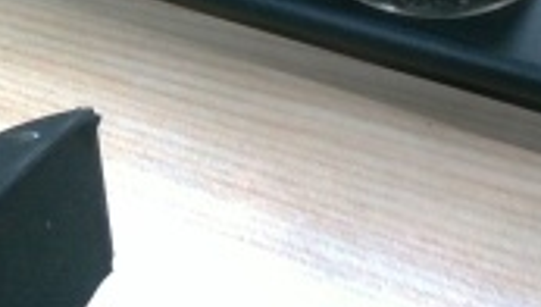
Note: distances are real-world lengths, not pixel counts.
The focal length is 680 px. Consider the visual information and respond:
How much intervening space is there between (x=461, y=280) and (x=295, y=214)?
3.4 centimetres

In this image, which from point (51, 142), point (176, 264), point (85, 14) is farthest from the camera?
point (85, 14)

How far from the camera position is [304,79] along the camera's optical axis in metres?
0.15

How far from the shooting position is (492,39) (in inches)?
5.59

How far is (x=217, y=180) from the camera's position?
0.461 feet

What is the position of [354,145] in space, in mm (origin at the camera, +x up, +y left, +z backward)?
(2, -18, -142)

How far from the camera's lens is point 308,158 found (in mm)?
141

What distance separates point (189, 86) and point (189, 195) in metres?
0.03

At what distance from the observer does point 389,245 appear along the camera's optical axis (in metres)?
0.13

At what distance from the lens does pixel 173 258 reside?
5.18 inches

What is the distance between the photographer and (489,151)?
0.14 metres

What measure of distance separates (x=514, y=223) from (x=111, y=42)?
0.329 feet

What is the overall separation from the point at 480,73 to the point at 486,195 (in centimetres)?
2.5

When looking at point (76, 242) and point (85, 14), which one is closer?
point (76, 242)

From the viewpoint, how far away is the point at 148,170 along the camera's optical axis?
5.65 inches

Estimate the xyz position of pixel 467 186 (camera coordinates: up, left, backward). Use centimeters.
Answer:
(-0.7, -4.0, -13.3)

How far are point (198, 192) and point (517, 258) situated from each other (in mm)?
63

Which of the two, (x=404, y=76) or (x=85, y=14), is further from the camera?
(x=85, y=14)

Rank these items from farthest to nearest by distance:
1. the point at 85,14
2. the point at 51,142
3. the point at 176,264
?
the point at 85,14, the point at 176,264, the point at 51,142

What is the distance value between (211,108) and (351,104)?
0.03m

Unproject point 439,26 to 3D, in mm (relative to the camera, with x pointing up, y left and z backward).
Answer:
(28, -38, -146)

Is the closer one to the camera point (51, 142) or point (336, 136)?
point (51, 142)

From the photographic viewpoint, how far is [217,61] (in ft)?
0.52
